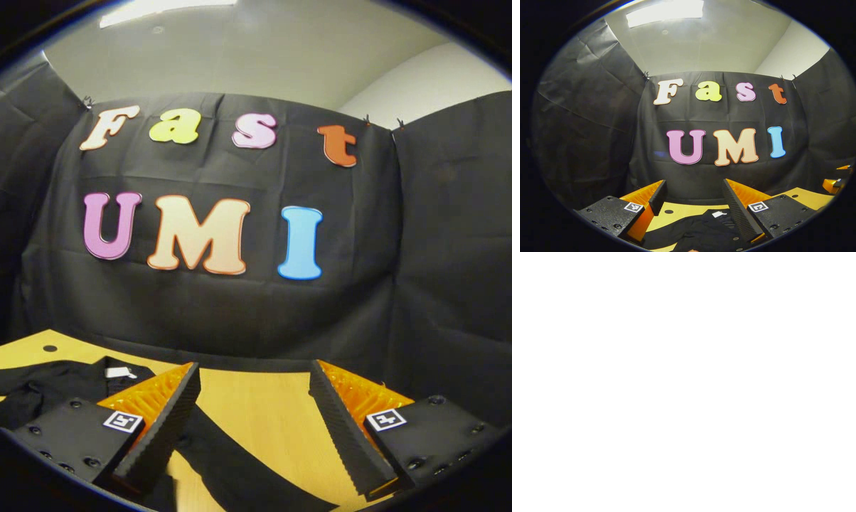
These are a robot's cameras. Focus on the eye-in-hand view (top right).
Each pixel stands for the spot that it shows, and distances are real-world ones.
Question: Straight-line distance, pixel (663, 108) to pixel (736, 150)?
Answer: 728 mm

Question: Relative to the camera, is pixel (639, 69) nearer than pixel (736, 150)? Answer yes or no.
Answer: no

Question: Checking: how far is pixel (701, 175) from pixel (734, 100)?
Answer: 707 mm

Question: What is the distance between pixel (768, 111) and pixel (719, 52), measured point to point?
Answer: 1766 mm

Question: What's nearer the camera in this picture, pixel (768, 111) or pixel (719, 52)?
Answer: pixel (768, 111)

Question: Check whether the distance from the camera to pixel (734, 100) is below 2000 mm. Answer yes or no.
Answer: yes

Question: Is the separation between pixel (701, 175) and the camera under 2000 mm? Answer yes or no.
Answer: yes

